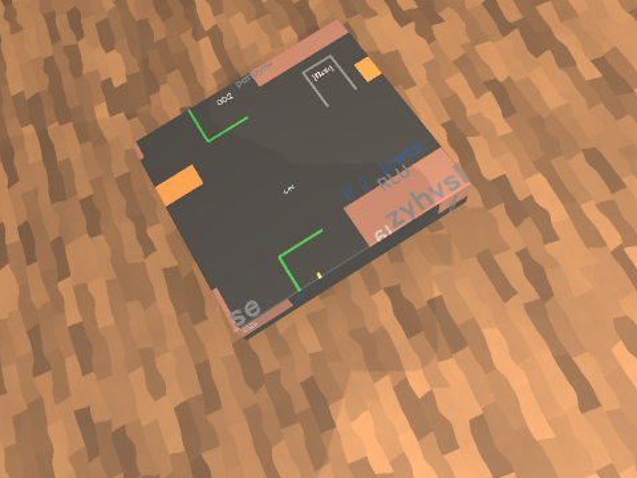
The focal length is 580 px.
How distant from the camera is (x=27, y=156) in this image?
1.370 feet

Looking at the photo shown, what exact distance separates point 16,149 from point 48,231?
7.5 cm

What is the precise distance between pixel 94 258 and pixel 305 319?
5.90 inches

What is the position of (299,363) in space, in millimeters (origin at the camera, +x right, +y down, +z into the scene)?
(-11, 73, 341)

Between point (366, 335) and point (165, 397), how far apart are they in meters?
0.13

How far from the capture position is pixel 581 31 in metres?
0.39

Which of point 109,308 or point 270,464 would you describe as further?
point 109,308

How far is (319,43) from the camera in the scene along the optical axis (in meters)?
0.38

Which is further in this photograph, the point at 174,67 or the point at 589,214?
the point at 174,67

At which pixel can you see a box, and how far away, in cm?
(297,177), 34.8 cm

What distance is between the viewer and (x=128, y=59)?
17.04 inches

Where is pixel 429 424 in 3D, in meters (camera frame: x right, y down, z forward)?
(0.061, 0.102, 0.321)

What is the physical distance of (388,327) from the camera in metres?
0.34

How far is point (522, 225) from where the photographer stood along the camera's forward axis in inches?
13.75

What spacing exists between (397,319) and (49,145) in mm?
279

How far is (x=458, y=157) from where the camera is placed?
0.37 metres

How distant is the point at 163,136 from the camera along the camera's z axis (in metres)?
0.37

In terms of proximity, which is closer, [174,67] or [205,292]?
[205,292]
